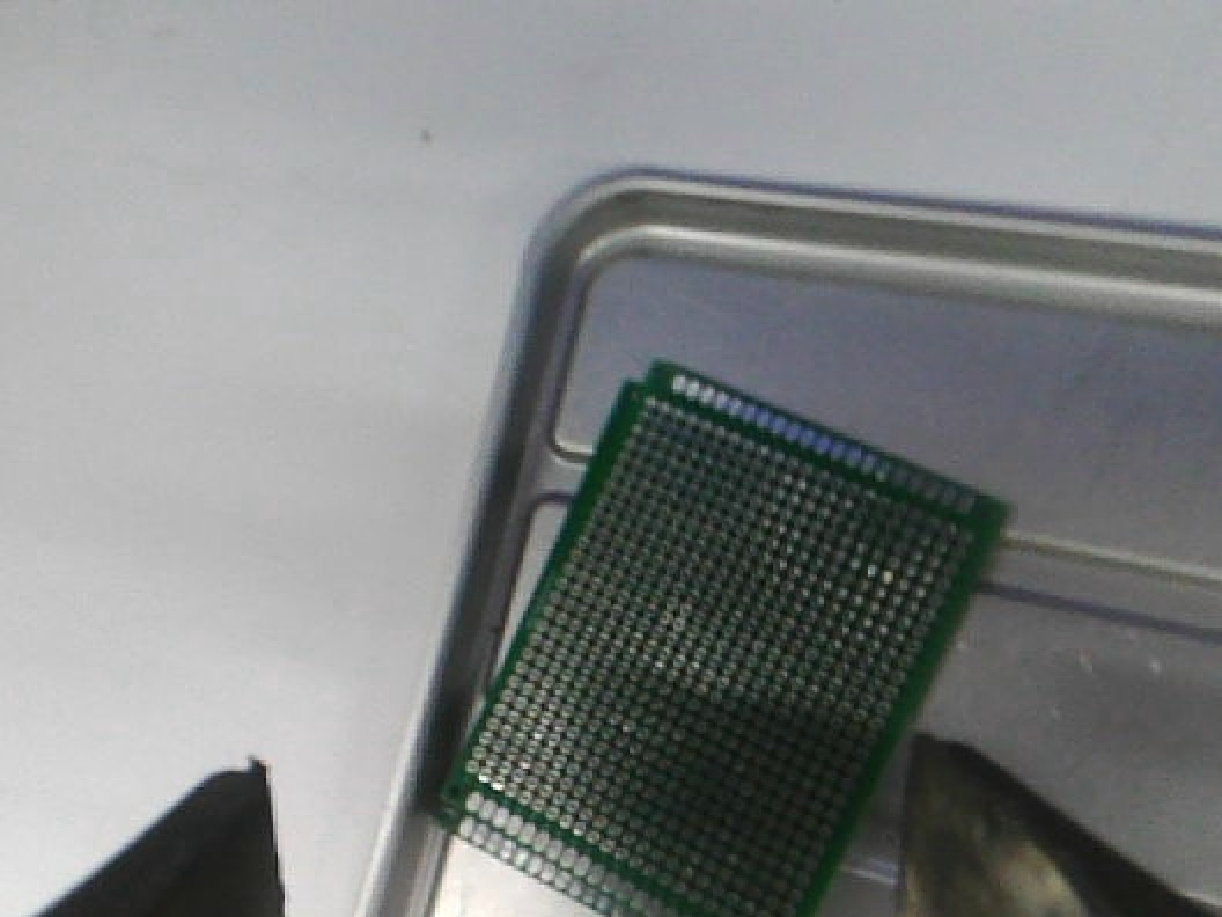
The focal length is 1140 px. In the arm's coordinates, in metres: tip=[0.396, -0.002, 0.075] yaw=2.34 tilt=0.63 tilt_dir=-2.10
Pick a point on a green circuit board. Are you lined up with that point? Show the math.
Green circuit board: at (725, 661)
Spot straight below the gripper: (675, 832)
Gap right in the image ≈ 0.009 m
Gap up in the image ≈ 0.026 m
Image right, in the arm's axes = (cos(yaw), sin(yaw)) = (cos(2.34), sin(2.34)) = (-0.696, 0.718)
Image up, in the arm's axes = (-sin(yaw), cos(yaw)) = (-0.718, -0.696)
Move = gap right * image right + gap up * image up = 0.009 * (-0.696, 0.718) + 0.026 * (-0.718, -0.696) = (-0.025, -0.012) m
Target = tip + move = (0.396, -0.002) + (-0.025, -0.012) = (0.371, -0.014) m
Length of the move = sqrt((-0.025)^2 + (-0.012)^2) = 0.028 m
Lined up (within 0.02 m)? 0.028 >= 0.02, so no
